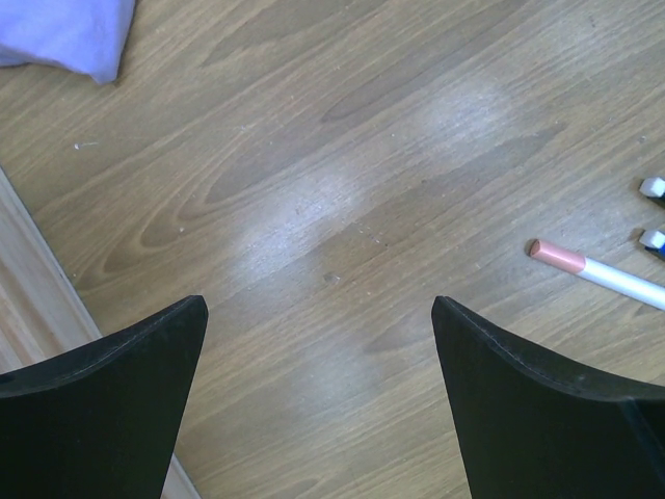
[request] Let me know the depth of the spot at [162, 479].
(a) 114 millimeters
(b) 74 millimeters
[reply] a
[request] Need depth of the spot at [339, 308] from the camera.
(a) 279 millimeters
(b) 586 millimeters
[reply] a
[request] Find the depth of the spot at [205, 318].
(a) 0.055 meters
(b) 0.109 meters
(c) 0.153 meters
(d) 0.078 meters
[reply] c
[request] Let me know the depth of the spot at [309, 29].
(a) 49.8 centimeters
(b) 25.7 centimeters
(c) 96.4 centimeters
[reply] b
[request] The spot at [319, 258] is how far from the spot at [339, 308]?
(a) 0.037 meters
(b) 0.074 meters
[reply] a
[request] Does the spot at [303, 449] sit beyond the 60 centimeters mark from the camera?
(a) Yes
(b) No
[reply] b
